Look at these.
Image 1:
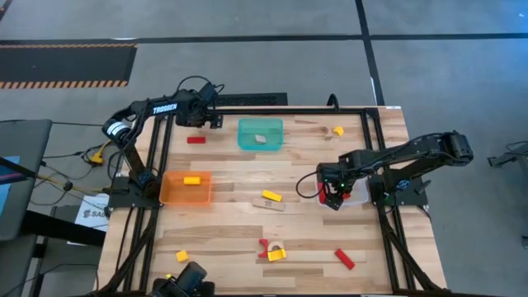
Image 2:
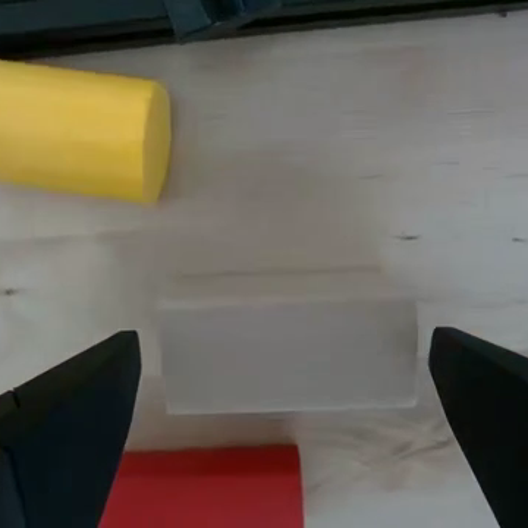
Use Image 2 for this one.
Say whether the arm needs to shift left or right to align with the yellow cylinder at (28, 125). Left.
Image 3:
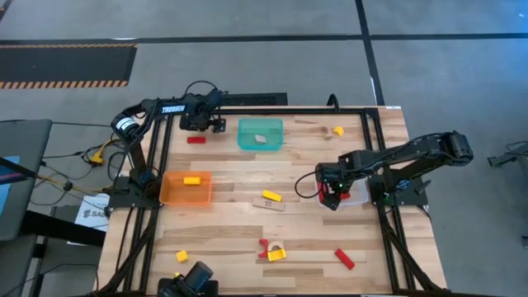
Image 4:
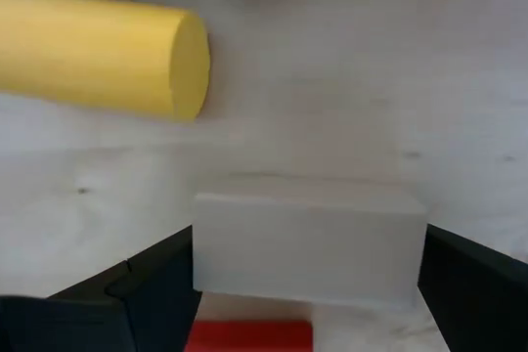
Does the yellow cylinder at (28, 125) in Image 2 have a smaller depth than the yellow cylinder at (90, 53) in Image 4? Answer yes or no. No.
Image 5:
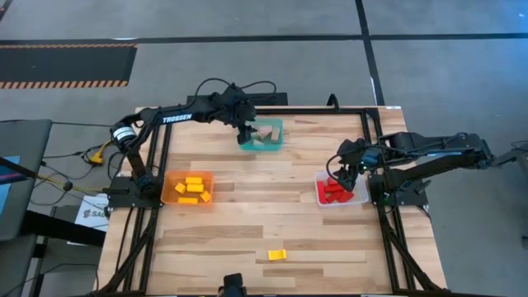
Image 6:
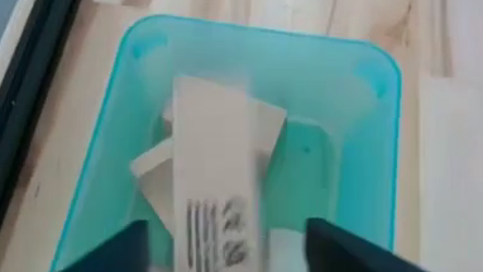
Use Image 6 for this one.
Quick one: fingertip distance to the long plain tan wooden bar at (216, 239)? Around 8.6cm.
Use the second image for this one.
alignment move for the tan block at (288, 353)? Right by 0.2cm and down by 0.5cm.
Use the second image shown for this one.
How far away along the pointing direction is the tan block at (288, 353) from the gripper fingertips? Around 0.9cm.
